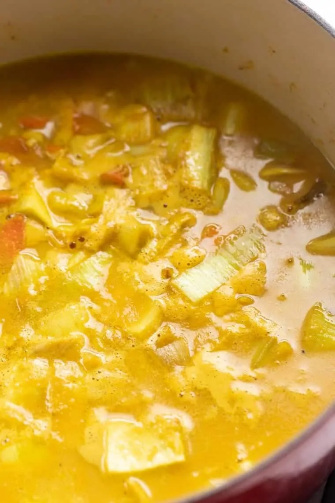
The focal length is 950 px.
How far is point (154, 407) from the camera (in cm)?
34.5
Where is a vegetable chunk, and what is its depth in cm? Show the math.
Pixel: (132, 445)
Endpoints: (79, 448), (183, 443)
Span in the image = √((183 - 79)² + (448 - 443)²) = 104 px
Actual span ≈ 3.6 cm
Distance from the camera = focal length × actual span / span in the image = 950 × 3.6 / 104 = 32.9 cm
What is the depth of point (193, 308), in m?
0.363
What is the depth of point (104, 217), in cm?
38.3
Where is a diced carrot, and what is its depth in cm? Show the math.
Pixel: (87, 125)
Endpoints: (73, 121), (106, 129)
Span in the image = √((106 - 73)² + (129 - 121)²) = 34 px
Actual span ≈ 1.4 cm
Distance from the camera = focal length × actual span / span in the image = 950 × 1.4 / 34 = 39.1 cm
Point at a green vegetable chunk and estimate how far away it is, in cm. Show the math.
Pixel: (199, 158)
Endpoints: (195, 188), (202, 126)
Span in the image = √((202 - 195)² + (188 - 126)²) = 62 px
Actual span ≈ 2.5 cm
Distance from the camera = focal length × actual span / span in the image = 950 × 2.5 / 62 = 38.3 cm
